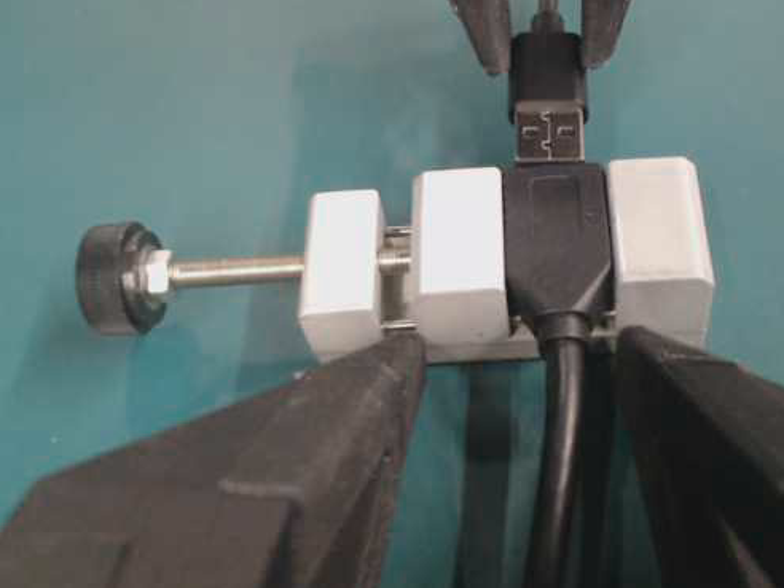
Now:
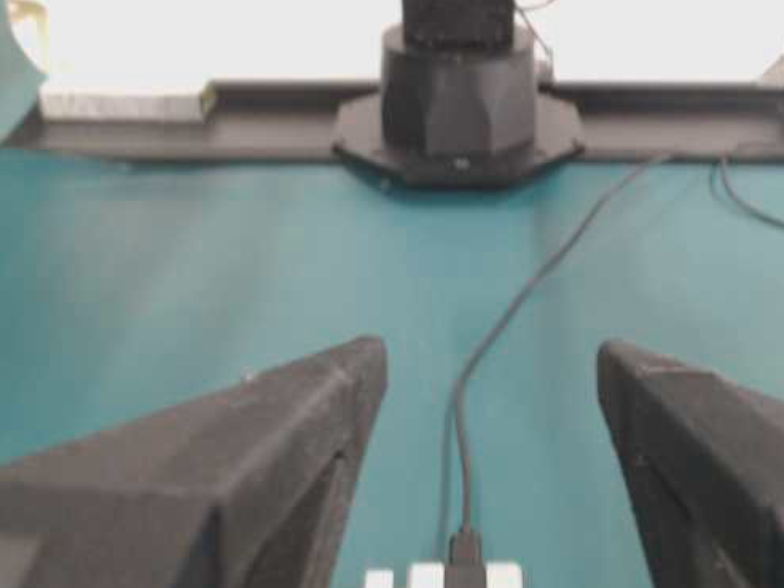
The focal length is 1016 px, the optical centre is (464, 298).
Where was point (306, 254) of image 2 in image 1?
out of view
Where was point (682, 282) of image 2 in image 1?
out of view
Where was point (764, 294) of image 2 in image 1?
out of view
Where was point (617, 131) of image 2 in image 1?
out of view
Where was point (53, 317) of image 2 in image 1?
out of view
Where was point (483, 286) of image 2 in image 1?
out of view
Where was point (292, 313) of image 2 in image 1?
out of view
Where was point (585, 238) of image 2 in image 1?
out of view
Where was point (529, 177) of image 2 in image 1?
out of view
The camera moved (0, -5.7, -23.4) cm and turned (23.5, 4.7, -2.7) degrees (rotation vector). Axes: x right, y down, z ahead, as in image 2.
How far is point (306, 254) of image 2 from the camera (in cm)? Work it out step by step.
Same point in image 1: out of view, so can't triangulate
Estimated depth ≈ 64.1 cm
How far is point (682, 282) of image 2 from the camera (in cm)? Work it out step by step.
Same point in image 1: out of view, so can't triangulate
Estimated depth ≈ 60.8 cm
